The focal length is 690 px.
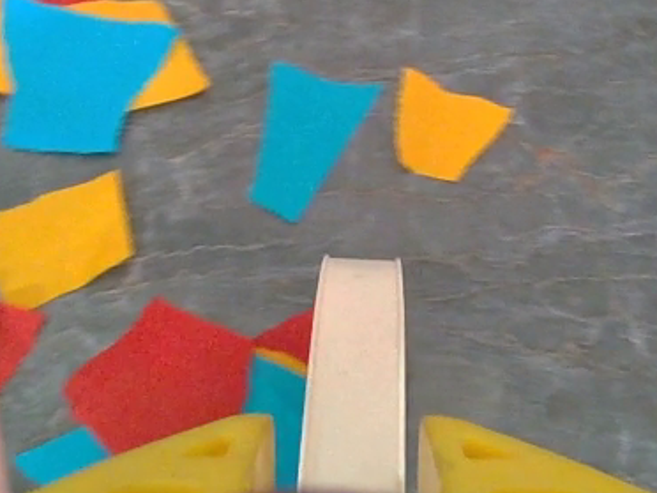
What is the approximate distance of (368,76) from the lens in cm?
29.5

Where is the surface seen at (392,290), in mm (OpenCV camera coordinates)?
(16, 11, 174)

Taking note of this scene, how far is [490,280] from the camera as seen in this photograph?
27.0 centimetres

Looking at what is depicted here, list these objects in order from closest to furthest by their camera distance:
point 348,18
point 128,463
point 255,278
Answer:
point 128,463 < point 255,278 < point 348,18

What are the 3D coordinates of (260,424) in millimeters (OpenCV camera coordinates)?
(-9, 23, 91)

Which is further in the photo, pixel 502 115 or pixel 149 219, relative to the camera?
pixel 502 115

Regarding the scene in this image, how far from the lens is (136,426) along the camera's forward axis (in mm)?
240

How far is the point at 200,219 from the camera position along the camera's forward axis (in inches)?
10.49

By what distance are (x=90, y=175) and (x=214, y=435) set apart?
203 millimetres

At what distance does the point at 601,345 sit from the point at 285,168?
0.463ft

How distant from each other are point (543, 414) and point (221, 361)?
118mm

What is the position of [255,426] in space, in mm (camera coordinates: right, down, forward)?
(-9, 23, 90)

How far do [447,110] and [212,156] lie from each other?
0.333ft

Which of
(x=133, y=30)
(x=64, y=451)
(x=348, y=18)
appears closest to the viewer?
(x=64, y=451)

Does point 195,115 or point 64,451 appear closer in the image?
point 64,451

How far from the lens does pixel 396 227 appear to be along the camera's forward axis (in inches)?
10.78

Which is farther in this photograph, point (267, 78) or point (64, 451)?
point (267, 78)

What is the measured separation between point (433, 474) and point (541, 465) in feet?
0.040

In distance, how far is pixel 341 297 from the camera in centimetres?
17.4

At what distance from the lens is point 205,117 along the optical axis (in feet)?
0.922

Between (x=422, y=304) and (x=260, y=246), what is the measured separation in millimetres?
66

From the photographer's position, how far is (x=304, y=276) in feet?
0.864

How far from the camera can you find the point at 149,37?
28.3 cm
